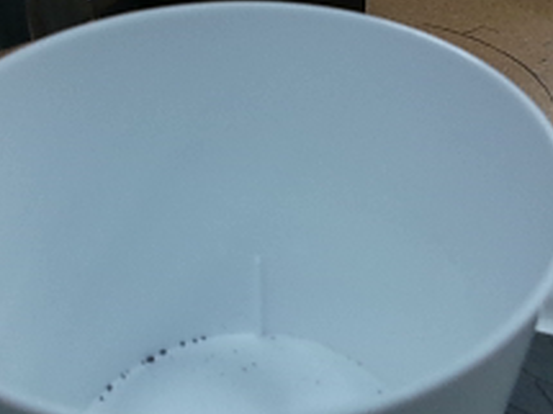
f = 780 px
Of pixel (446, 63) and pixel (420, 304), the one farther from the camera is pixel (420, 304).
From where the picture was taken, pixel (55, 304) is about 12.4 cm away.
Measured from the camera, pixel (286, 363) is 14.6 cm away.
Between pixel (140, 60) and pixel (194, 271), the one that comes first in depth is pixel (140, 60).
